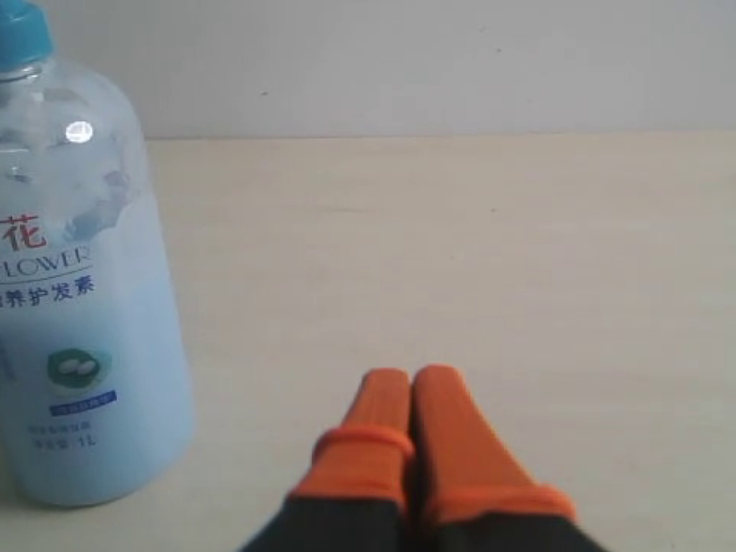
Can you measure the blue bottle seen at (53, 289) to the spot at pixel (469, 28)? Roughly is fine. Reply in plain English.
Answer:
That's roughly 18 in.
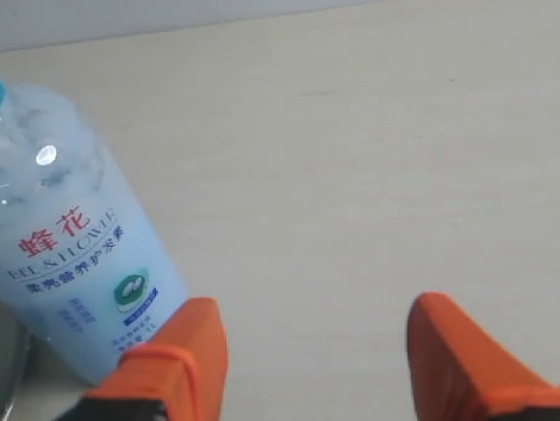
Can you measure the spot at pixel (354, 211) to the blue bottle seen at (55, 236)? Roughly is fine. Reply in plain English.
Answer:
That's roughly 9 in.
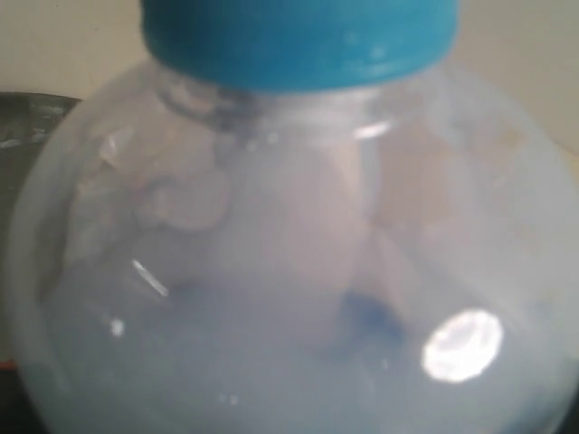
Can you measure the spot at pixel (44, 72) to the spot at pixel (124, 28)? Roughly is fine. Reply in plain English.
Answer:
That's roughly 4 in.
